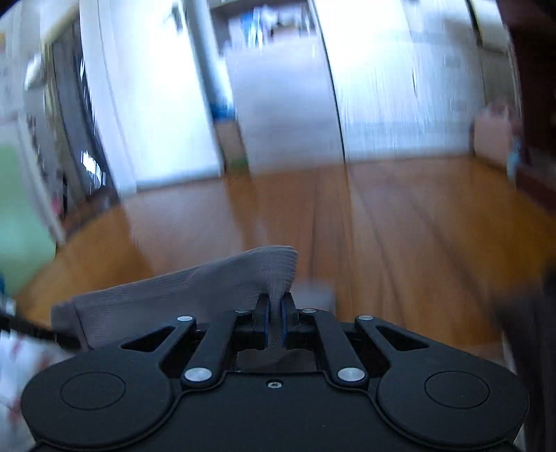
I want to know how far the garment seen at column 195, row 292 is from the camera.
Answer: Around 6.3 inches.
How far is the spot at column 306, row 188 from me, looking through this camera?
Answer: That's 32.9 inches.
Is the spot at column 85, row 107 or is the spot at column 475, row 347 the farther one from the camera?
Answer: The spot at column 85, row 107 lies farther out.
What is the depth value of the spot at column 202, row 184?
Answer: Roughly 46.2 inches from the viewpoint.
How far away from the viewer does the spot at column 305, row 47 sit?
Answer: Depth: 34.5 inches.
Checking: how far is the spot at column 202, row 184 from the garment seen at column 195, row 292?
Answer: approx 43.2 inches
